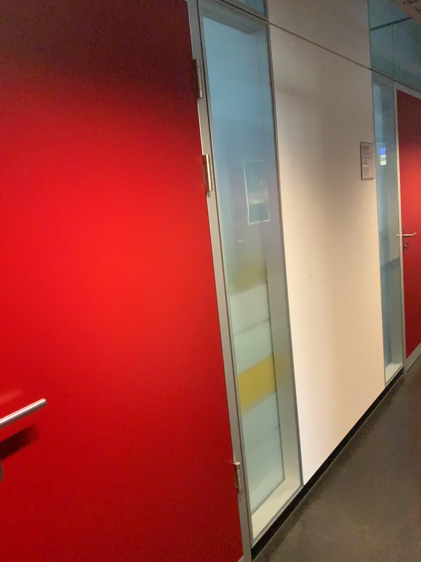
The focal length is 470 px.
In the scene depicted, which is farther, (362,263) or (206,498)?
(362,263)

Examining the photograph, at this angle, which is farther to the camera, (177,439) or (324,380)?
(324,380)

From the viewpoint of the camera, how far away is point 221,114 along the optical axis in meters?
1.85

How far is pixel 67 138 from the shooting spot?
3.81 feet

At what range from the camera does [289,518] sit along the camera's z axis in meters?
2.12

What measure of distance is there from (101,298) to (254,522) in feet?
4.32

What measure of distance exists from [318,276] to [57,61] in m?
1.61

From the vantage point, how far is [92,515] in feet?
4.06

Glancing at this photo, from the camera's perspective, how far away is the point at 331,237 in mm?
2469

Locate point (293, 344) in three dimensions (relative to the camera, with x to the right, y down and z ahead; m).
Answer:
(0.39, 0.32, 2.17)

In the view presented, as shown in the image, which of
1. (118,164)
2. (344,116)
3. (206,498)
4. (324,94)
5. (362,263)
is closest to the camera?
(118,164)

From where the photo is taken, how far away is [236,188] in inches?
80.2

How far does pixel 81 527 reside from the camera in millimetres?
1210

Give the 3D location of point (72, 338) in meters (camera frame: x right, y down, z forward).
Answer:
(-0.35, 0.16, 1.19)

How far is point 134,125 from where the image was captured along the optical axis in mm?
1336

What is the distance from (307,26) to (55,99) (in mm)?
1539

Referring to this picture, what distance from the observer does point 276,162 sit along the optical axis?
2018mm

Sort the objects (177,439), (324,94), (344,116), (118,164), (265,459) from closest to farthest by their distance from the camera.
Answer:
(118,164) → (177,439) → (265,459) → (324,94) → (344,116)

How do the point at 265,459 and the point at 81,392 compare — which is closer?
the point at 81,392

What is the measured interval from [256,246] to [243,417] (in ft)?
2.45

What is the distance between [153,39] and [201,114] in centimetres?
29

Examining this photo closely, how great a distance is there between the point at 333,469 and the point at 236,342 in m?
1.03

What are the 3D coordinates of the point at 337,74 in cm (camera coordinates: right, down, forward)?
(69, -107, 251)
